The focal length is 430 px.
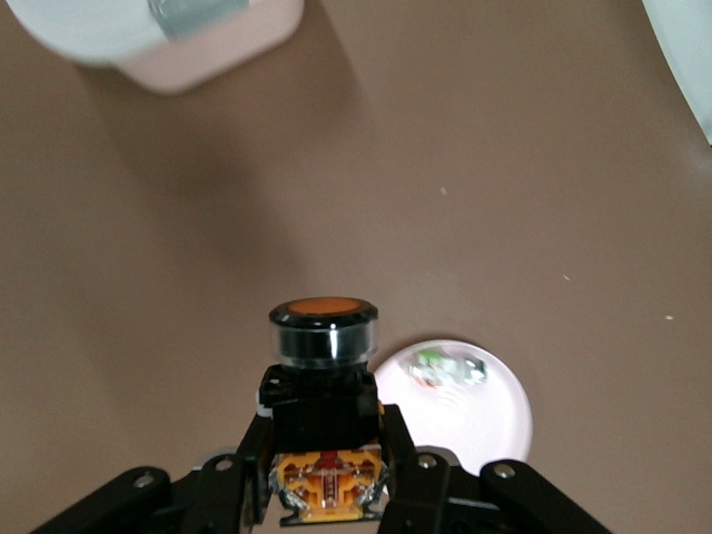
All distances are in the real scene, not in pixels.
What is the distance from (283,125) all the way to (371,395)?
38.2cm

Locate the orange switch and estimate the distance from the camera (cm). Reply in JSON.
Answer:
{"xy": [319, 384], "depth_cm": 13.0}

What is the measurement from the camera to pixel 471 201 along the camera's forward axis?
18.39 inches

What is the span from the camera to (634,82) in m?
0.48

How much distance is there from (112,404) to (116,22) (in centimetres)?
35.9

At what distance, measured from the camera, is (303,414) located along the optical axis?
12.9 cm

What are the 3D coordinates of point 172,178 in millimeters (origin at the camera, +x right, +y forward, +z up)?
(-194, 448, 94)

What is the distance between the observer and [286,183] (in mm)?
455

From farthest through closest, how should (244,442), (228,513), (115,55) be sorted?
(115,55) → (244,442) → (228,513)

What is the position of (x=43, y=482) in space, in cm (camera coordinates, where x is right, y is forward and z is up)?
(-32.8, 44.4, -22.2)

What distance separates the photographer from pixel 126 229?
0.45 metres

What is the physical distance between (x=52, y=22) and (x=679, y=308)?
0.64m

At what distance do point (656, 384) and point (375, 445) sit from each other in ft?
1.60

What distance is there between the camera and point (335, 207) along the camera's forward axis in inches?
18.05

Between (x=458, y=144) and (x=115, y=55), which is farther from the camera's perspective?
(x=458, y=144)

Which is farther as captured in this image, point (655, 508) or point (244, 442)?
point (655, 508)

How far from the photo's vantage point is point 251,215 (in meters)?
0.45

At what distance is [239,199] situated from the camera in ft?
1.48
